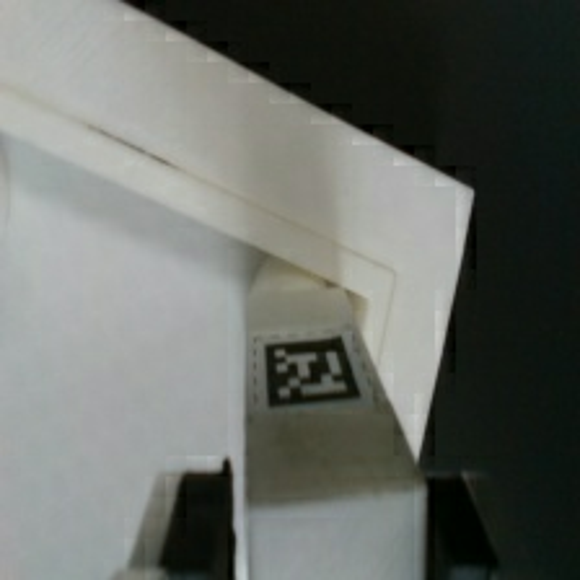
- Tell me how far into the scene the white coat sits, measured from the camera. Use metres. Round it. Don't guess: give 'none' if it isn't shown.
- none
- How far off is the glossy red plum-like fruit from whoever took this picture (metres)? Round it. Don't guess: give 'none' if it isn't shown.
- none
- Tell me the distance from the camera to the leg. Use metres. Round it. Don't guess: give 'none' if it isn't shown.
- 0.08 m.
